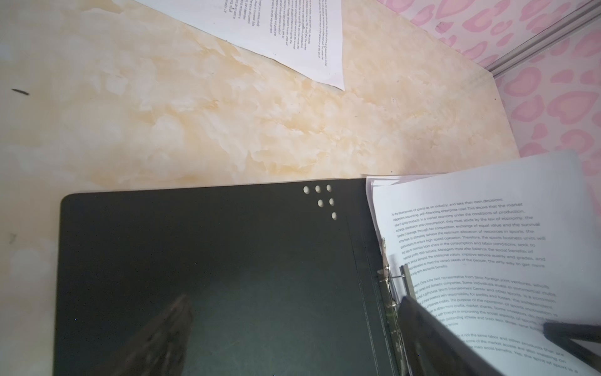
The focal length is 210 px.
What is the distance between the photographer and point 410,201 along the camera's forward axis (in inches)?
11.13

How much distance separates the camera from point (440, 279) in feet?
0.839

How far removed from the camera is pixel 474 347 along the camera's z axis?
23.4 cm

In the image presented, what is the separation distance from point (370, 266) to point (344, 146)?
0.138 m

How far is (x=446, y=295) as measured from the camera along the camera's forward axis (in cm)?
25.1

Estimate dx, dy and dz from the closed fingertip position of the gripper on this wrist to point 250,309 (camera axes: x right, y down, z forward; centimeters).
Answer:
(-3.5, 4.2, 7.8)

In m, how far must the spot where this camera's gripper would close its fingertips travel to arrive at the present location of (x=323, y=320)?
0.125

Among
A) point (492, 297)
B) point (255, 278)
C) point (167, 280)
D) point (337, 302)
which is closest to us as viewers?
point (167, 280)

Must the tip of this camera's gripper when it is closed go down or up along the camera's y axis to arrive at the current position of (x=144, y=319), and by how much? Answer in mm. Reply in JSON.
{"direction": "down", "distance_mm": 33}

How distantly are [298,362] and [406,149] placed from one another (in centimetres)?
29.7

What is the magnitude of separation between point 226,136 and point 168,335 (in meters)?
0.160

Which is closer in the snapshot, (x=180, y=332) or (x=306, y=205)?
(x=180, y=332)

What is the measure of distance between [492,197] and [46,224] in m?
0.397

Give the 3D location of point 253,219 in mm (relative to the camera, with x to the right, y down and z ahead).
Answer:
(-37, 27, 192)

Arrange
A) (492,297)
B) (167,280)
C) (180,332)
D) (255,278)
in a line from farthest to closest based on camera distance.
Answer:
(492,297), (255,278), (167,280), (180,332)

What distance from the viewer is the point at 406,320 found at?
0.289ft

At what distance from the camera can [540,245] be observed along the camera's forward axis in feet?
0.690

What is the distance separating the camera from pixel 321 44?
29.9 cm

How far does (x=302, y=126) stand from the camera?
247mm

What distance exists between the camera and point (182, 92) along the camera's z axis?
0.195 metres

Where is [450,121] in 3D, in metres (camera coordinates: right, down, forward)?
(0.309, -0.122, 0.415)

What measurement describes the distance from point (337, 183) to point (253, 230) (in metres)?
0.112

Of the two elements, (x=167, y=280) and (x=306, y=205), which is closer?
(x=167, y=280)

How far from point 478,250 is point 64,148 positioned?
0.394 meters

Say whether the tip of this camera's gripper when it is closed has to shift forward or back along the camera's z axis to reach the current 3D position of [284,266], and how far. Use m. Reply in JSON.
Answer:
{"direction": "forward", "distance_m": 0.099}

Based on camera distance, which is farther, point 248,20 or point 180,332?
point 248,20

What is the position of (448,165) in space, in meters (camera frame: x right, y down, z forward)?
(0.271, -0.036, 0.369)
